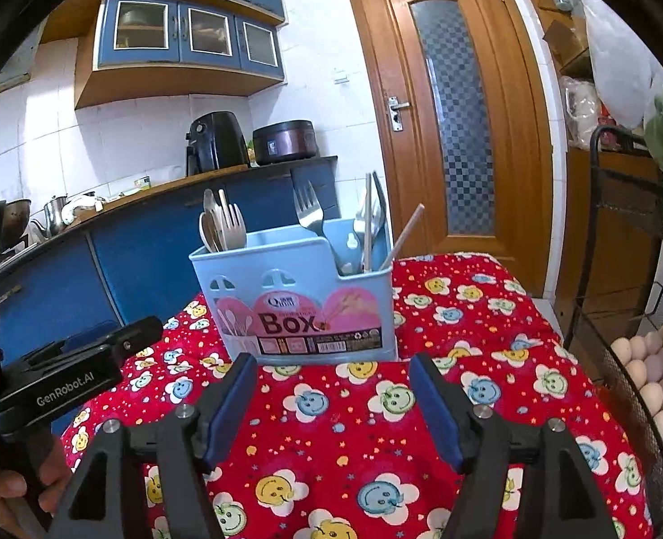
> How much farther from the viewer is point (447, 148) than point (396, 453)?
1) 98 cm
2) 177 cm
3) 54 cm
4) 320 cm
1
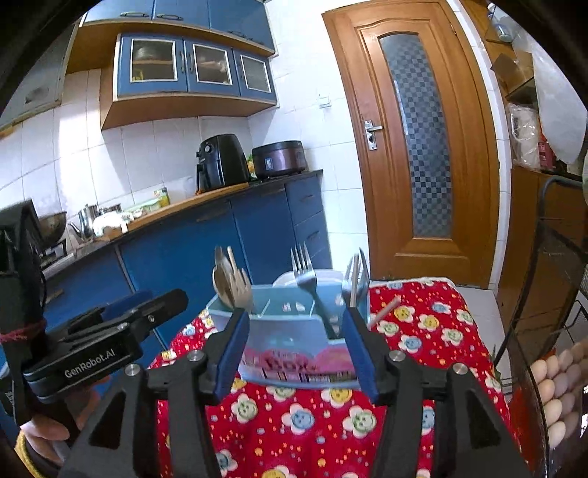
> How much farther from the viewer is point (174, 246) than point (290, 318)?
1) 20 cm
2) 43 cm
2
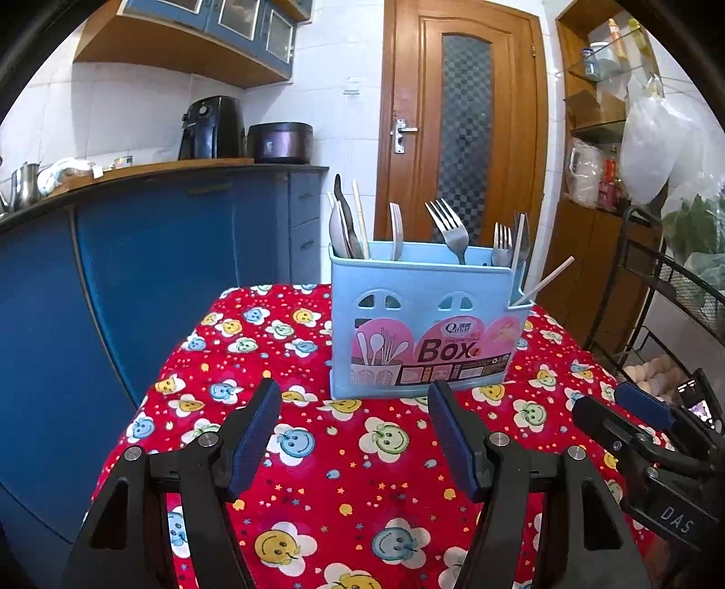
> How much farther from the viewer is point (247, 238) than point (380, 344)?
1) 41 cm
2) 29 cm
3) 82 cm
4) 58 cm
4
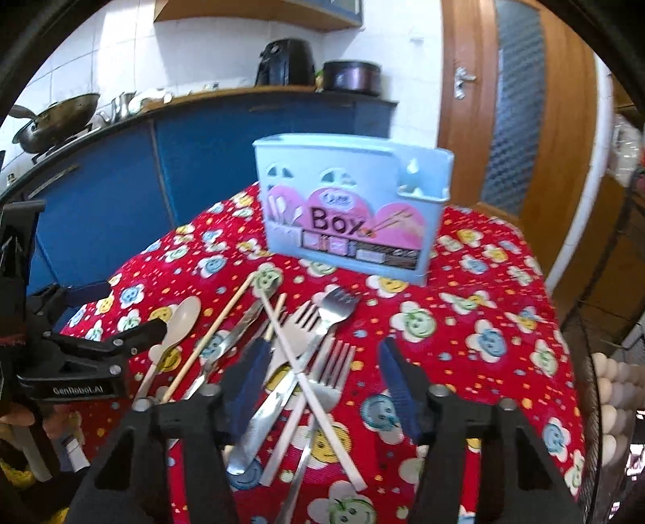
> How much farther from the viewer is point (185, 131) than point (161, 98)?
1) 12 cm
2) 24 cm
1
